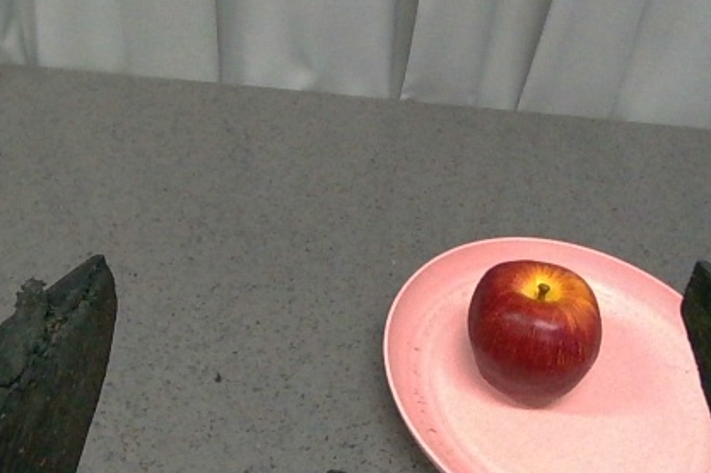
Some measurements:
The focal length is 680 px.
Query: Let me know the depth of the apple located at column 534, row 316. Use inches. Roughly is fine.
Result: about 15 inches
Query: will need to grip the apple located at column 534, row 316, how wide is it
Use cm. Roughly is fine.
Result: about 7 centimetres
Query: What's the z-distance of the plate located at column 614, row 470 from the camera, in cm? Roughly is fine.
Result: about 38 centimetres
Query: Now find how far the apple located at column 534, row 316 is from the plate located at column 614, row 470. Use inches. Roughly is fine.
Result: about 4 inches
